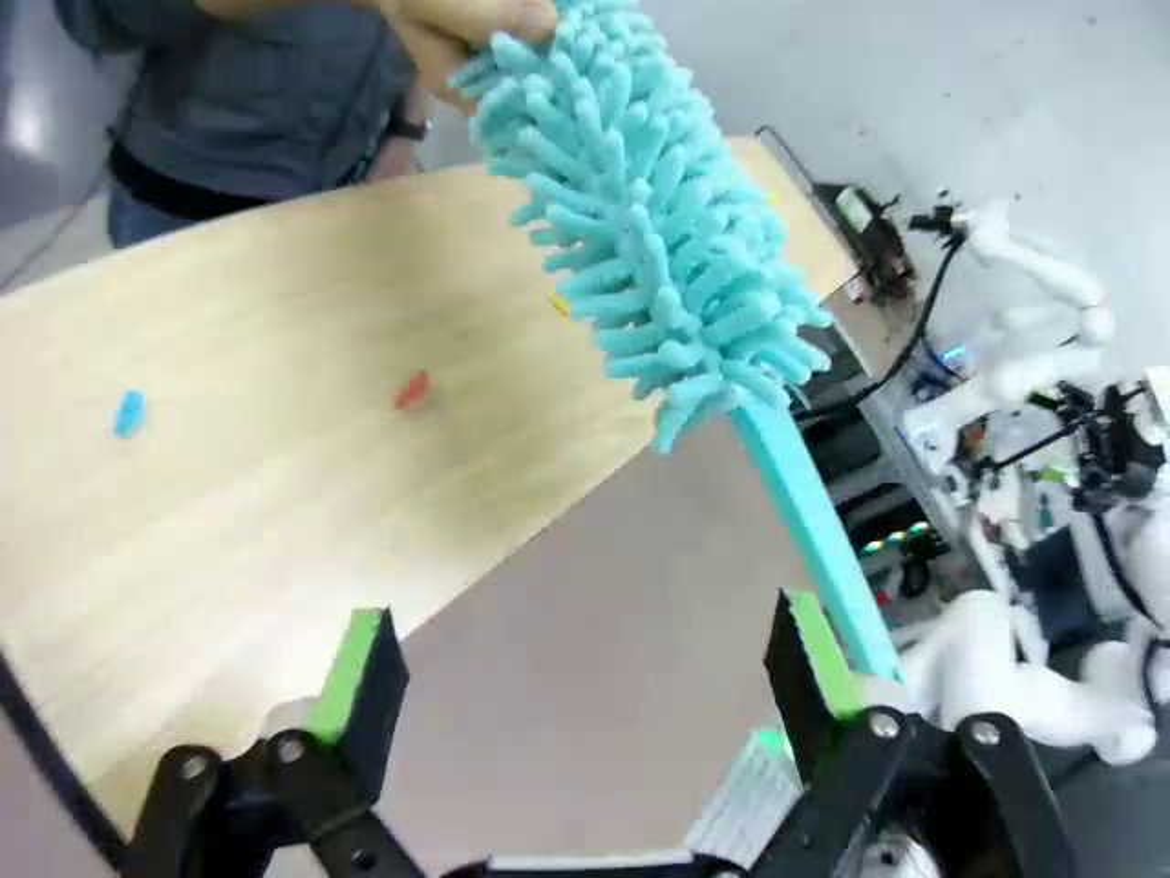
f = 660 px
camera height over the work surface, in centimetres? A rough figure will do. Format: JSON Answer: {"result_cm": 23}
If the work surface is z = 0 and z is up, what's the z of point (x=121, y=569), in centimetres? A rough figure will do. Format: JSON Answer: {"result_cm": 0}
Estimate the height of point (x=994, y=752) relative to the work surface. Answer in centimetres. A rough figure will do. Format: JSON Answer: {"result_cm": 19}
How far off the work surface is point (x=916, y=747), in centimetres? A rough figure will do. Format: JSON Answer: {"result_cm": 18}
